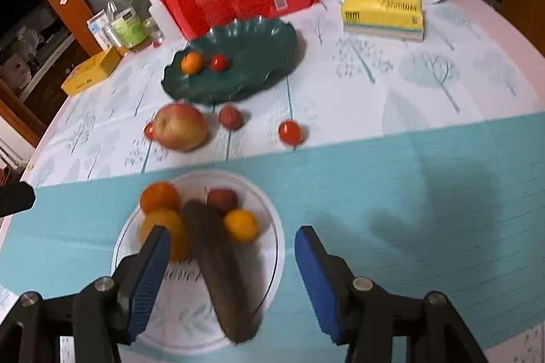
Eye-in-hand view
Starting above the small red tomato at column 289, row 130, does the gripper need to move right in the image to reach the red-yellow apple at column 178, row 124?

no

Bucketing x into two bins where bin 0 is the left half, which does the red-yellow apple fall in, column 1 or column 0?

column 0

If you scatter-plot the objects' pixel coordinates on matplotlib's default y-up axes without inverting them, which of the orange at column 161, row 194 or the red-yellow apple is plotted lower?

the red-yellow apple

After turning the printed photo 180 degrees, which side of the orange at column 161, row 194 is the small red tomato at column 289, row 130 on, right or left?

left

